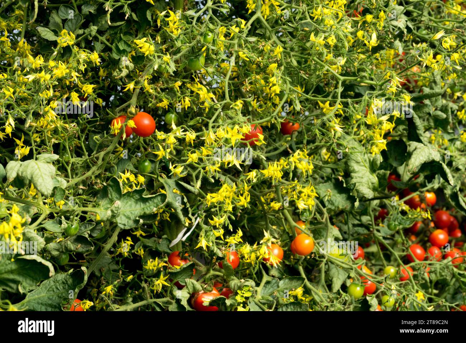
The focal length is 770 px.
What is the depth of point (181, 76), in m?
0.919
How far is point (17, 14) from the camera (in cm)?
90.5
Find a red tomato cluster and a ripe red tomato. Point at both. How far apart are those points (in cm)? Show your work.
Red tomato cluster: pixel (139, 123), depth ≈ 86.9 cm
Ripe red tomato: pixel (203, 299), depth ≈ 86.4 cm
Difference in the image plane ≈ 20.9 cm
Depth difference = 86.9 − 86.4 = 0.5 cm
Straight-line distance = √(difference in the image plane² + depth difference²) = √(20.9² + 0.5²) = 20.9 cm
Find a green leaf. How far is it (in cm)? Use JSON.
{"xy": [55, 291], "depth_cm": 81.2}
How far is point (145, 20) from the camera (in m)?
0.904
